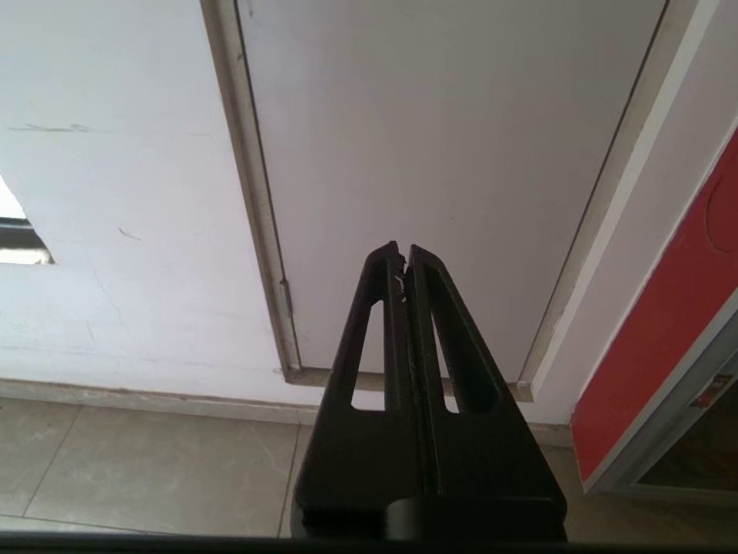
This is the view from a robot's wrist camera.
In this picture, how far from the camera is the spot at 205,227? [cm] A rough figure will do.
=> 83
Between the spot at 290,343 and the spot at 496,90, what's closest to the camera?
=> spot at 496,90
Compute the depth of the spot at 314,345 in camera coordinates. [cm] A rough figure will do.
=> 110
